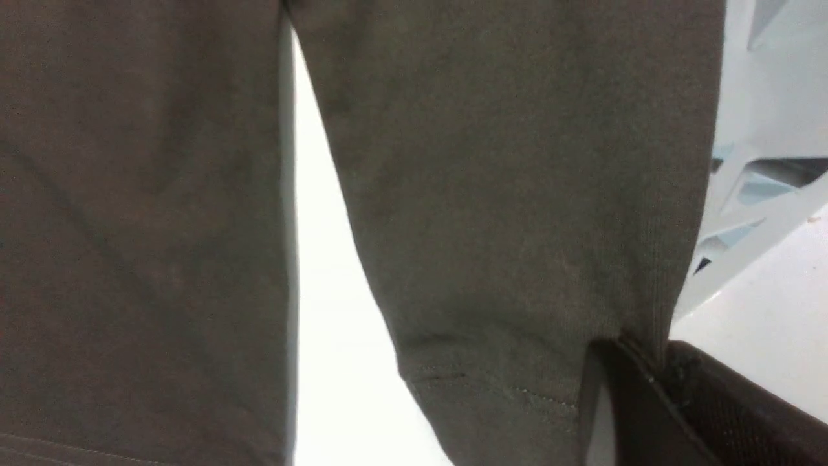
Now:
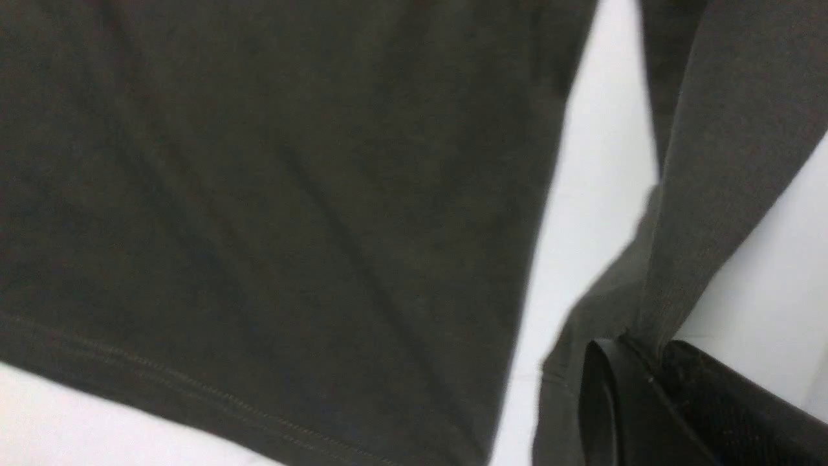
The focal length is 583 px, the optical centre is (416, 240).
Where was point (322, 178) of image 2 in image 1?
[24, 139]
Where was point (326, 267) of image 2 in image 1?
[52, 247]
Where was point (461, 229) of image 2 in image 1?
[202, 175]
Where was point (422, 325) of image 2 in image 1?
[181, 298]
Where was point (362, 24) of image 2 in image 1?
out of view
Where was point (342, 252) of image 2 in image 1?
[67, 225]
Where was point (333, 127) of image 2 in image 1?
[24, 74]
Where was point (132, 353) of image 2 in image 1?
out of view
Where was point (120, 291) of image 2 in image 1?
out of view
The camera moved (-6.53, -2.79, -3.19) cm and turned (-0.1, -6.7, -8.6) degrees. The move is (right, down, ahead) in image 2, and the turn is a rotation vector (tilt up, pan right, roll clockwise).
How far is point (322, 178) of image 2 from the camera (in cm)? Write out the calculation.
Match in image 1: (24, 139)
Lens distortion: small
Corrected for the turn = (24, 139) rotated by (0.1, 6.7, 8.6) degrees = (134, 96)
Shift in x = 134 - 322 = -188 px
Pixels from centre = 134 - 416 = -282 px
Depth = (focal length · move right - pixels from centre · move ahead) / shift = (583 · (-6.53) - (-282) · (-3.19)) / (-188) = (-3806.99 - 899.58) / (-188) = -4706.57 / (-188) = 25.0 cm
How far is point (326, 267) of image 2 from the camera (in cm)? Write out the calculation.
Match in image 1: (52, 247)
Lens distortion: small
Corrected for the turn = (52, 247) rotated by (0.1, 6.7, 8.6) degrees = (143, 199)
Shift in x = 143 - 326 = -183 px
Pixels from centre = 143 - 416 = -273 px
Depth = (focal length · move right - pixels from centre · move ahead) / shift = (583 · (-6.53) - (-273) · (-3.19)) / (-183) = (-3806.99 - 870.87) / (-183) = -4677.86 / (-183) = 25.6 cm
